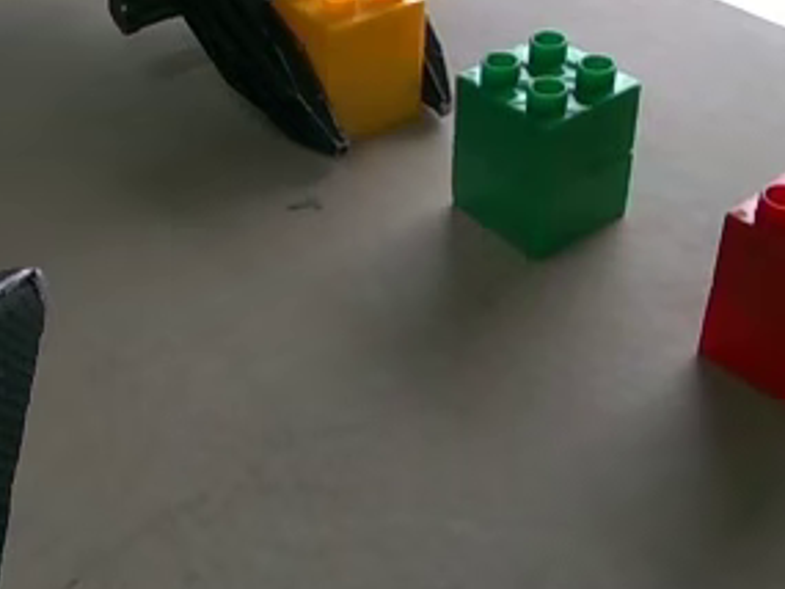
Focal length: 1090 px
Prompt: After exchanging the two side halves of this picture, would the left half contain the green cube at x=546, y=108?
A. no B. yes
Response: B

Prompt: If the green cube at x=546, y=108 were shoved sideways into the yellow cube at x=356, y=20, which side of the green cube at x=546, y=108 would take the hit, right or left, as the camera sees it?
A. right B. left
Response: B

